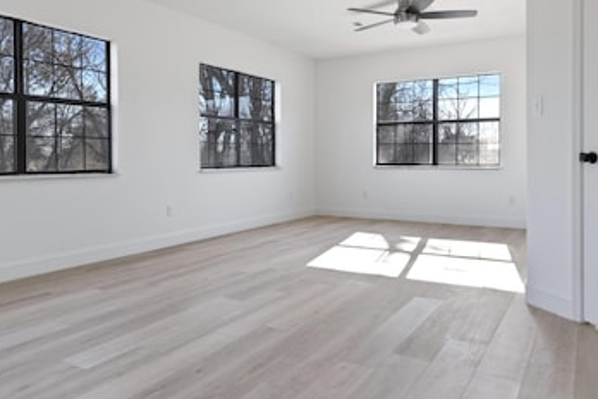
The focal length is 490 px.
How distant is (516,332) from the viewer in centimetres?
286

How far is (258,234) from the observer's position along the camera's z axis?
20.6 feet

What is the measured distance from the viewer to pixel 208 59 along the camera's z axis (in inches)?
233

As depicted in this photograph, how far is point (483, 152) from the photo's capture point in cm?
717

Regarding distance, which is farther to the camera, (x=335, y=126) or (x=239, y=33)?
(x=335, y=126)

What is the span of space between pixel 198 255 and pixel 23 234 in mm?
1619

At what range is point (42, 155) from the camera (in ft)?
13.8

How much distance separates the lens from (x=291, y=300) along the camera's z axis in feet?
11.3

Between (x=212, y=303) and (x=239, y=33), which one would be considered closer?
(x=212, y=303)

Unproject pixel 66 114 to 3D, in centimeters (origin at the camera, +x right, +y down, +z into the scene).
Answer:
(-216, -79, 437)

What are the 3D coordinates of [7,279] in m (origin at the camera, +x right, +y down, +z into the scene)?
(-2.36, 0.64, 3.88)

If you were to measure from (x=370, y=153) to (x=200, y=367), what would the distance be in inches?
236

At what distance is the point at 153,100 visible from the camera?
5.14 metres

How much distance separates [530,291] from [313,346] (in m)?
1.68

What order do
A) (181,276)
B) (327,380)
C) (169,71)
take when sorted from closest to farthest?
1. (327,380)
2. (181,276)
3. (169,71)

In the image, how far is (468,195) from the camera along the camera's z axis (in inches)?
284

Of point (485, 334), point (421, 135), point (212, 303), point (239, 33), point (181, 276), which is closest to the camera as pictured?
point (485, 334)

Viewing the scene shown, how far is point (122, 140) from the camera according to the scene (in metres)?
4.81

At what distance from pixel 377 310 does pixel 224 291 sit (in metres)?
1.13

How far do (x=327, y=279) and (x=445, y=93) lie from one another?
445 centimetres

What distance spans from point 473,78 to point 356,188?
95.8 inches

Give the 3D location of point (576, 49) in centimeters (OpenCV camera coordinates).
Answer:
(165, -91, 294)

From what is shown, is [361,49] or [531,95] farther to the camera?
[361,49]
